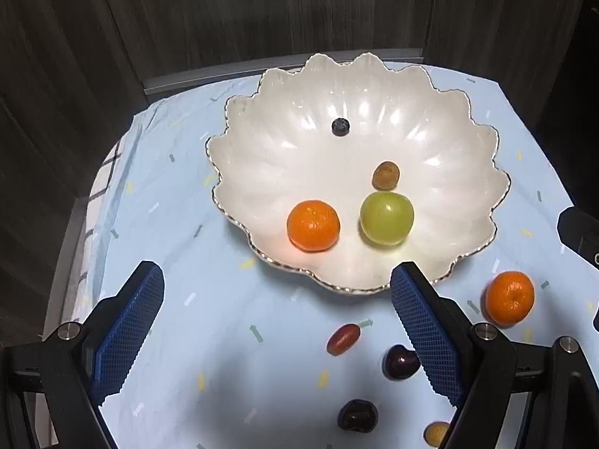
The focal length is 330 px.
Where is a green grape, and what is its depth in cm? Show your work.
Location: (385, 213)
Endpoints: (387, 191), (387, 245)
Size in pixels = 245 − 191 = 54 px
True size ≈ 4.6 cm
Depth = focal length × true size ÷ size in pixels = 330 × 4.6 ÷ 54 = 28.1 cm
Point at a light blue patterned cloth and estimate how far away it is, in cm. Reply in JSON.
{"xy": [232, 397], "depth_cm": 21.5}
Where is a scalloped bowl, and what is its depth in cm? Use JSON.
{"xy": [276, 155], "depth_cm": 35.9}
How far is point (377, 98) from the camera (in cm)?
37.4
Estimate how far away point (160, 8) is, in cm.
49.4
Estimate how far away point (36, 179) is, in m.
0.699
